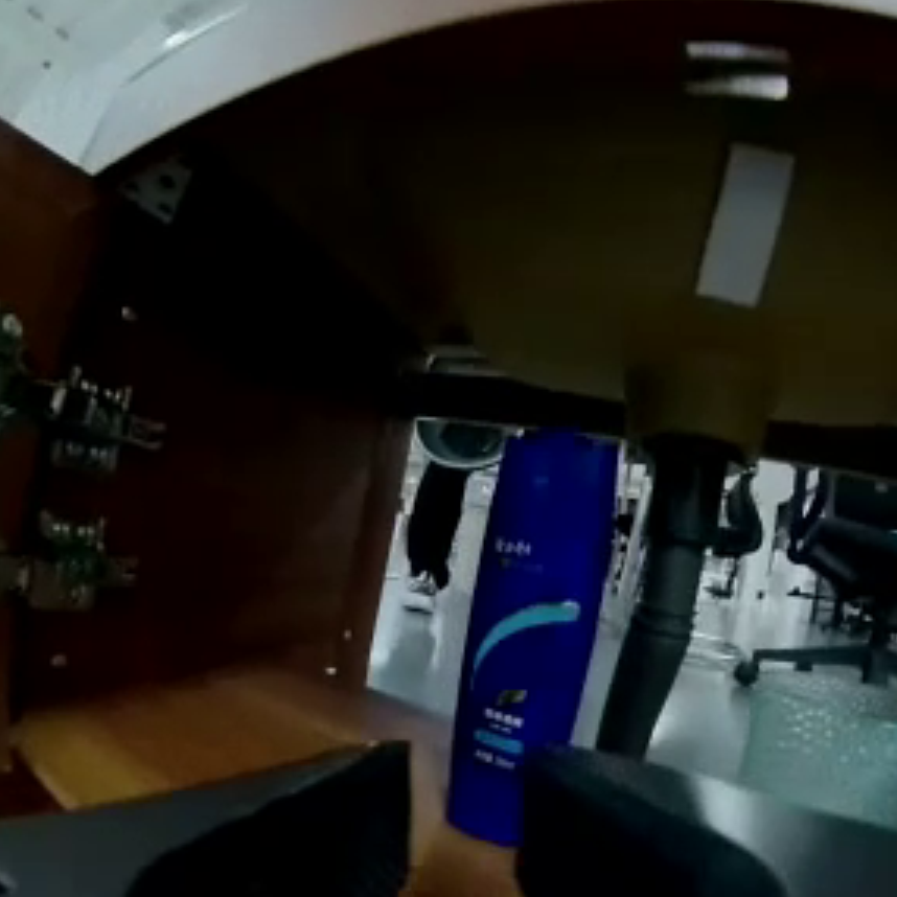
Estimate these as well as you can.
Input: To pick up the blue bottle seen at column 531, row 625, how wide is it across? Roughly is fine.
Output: Roughly 0.05 metres.
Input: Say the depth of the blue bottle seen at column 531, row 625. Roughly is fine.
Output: It's roughly 0.19 metres from the lens.
